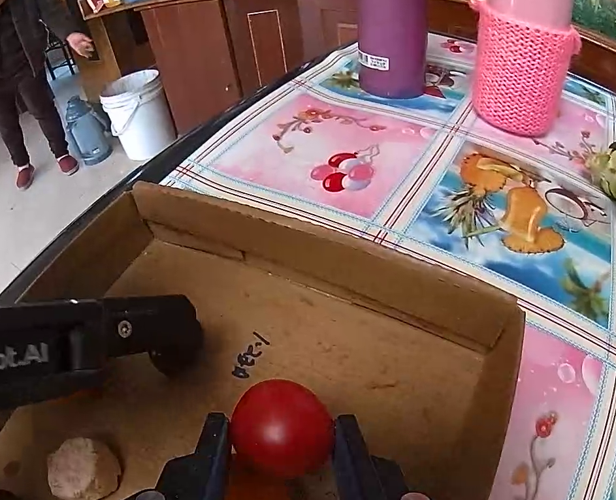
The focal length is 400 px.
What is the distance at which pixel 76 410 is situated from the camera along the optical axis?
0.149 metres

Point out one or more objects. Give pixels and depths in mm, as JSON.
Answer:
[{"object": "pale round fruit", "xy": [83, 468], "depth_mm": 114}, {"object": "shallow cardboard box", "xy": [336, 256], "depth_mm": 168}, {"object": "red tomato", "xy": [279, 425], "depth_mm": 103}, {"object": "fruit-patterned cloth", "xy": [577, 288], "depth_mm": 183}, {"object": "pink knitted-sleeve bottle", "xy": [525, 40], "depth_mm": 233}, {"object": "person", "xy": [12, 46], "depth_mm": 1202}]

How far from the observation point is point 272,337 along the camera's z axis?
6.72 inches

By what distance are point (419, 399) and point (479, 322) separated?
39mm

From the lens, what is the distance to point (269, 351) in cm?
16.6

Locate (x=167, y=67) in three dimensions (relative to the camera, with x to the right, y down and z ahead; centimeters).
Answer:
(-53.8, -75.7, 143.0)

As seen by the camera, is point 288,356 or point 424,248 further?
point 424,248

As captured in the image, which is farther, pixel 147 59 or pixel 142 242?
pixel 147 59

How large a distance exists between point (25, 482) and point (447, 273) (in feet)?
0.665

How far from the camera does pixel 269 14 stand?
117.9 centimetres

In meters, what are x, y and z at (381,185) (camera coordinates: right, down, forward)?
(0.046, -0.041, 0.247)

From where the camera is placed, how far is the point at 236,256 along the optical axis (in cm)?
20.2

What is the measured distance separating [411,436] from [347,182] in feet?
0.528

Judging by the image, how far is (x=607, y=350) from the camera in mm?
156

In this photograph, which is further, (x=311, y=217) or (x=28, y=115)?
(x=28, y=115)

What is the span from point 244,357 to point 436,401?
0.271 ft

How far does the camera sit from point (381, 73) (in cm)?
32.9

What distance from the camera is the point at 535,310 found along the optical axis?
17.6cm
